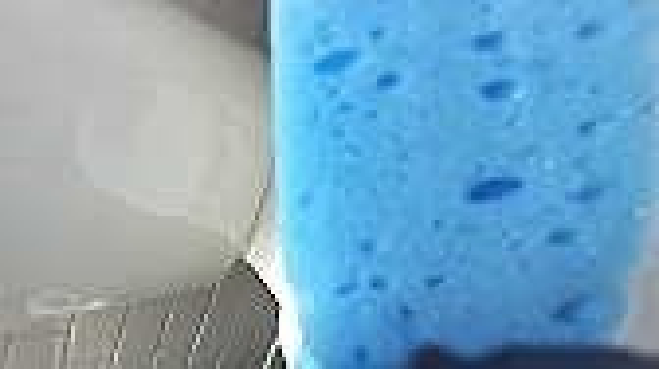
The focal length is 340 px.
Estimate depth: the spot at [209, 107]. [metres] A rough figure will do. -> 0.36 m.
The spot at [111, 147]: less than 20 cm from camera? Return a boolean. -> False
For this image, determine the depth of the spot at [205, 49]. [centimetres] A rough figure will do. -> 36 cm.
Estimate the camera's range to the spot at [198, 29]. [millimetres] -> 362 mm.
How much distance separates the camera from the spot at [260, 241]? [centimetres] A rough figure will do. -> 45 cm.
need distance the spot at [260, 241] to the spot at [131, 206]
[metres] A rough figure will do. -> 0.16 m.
